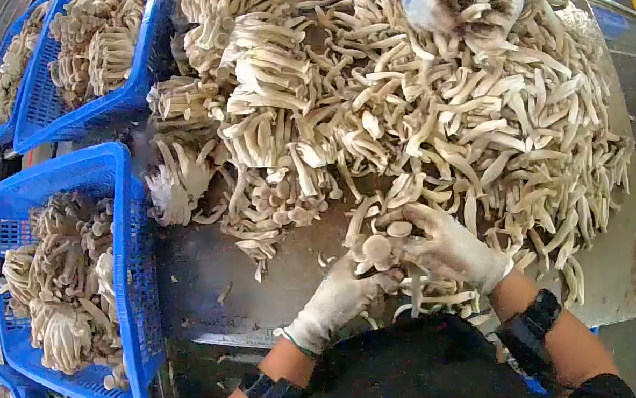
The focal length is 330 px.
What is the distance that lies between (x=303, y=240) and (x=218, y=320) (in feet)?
0.746

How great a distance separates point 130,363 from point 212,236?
0.911 ft

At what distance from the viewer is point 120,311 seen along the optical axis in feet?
1.399

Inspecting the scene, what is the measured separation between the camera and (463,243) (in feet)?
1.062

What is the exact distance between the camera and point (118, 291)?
0.434 m

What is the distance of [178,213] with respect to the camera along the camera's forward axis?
0.572 m

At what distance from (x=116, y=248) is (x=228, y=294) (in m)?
0.227

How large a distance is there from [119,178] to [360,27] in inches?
20.17

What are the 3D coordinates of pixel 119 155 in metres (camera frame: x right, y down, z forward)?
(-0.327, -0.078, 0.473)

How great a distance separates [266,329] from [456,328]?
33.0 cm

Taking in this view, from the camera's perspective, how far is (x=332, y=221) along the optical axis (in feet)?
1.852

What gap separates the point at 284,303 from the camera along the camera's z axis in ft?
1.829

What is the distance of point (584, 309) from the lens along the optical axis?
18.02 inches

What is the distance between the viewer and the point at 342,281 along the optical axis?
378 mm

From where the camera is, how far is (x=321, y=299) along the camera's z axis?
0.371m

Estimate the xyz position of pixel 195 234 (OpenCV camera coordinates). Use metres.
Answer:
(-0.236, 0.064, 0.601)

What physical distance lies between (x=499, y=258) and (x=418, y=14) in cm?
38.1

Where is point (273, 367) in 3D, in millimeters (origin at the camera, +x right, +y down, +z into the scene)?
(-53, 191, 341)
